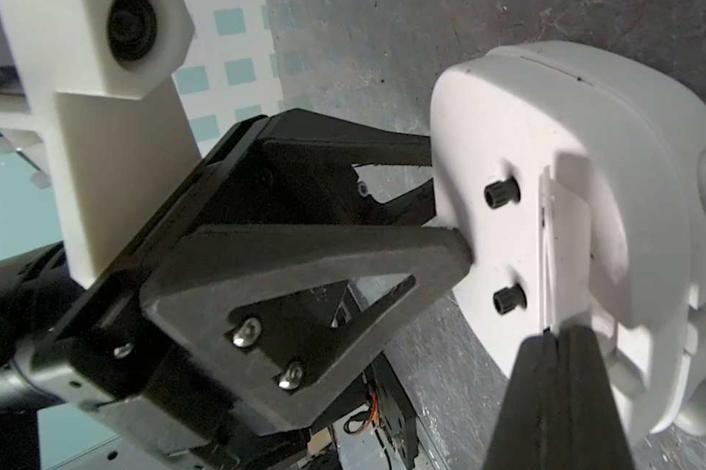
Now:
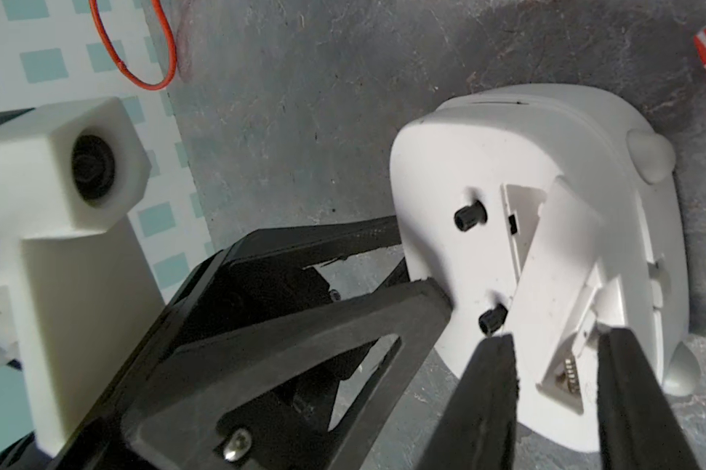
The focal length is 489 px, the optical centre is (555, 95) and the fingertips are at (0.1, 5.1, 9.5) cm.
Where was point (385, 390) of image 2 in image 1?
[393, 319]
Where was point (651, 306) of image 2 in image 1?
[682, 349]
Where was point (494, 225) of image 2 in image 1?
[526, 208]
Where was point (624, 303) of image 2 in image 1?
[651, 340]
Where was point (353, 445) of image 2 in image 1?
[354, 356]
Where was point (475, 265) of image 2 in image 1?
[505, 237]
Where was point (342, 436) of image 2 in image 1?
[345, 346]
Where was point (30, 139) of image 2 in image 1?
out of view
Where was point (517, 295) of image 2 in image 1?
[536, 292]
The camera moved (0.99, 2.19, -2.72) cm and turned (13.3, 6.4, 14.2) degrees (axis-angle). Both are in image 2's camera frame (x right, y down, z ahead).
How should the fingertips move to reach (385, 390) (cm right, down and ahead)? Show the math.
In image 1: (393, 319)
Lens distortion: small
With the camera's turn undone = (393, 319) rotated by (-13.3, -6.4, -14.2) degrees = (387, 540)
Disparity in y = 540 - 390 = 150 px
Pixels from centre = 540 - 95 = 445 px
Depth = (focal length * move down - pixels from centre * move ahead) / disparity = (489 * 2.19 - 445 * (-2.72)) / 150 = (1070.91 - (-1210.4)) / 150 = 2281.31 / 150 = 15.2 cm
Right of the camera: about -5.3 cm
Down from the camera: about 8.6 cm
From the fingertips = (right, down, depth) - fingertips = (-5.3, 8.6, 15.2) - (0.1, 5.1, 9.5) = (-5.4, 3.5, 5.7) cm
Would closing now pinch that exact spot? no
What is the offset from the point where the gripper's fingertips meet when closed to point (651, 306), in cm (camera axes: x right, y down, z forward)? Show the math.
In image 1: (682, 349)
Lens distortion: small
With the camera's turn undone = (682, 349) rotated by (-13.3, -6.4, -14.2) degrees = (721, 463)
Disparity in y = 463 - 306 = 157 px
Pixels from centre = 463 - 95 = 368 px
Depth = (focal length * move down - pixels from centre * move ahead) / disparity = (489 * 2.19 - 368 * (-2.72)) / 157 = (1070.91 - (-1000.96)) / 157 = 2071.87 / 157 = 13.2 cm
Right of the camera: about 2.6 cm
Down from the camera: about 5.3 cm
From the fingertips = (right, down, depth) - fingertips = (2.6, 5.3, 13.2) - (0.1, 5.1, 9.5) = (2.5, 0.2, 3.7) cm
Would closing now pinch that exact spot? no
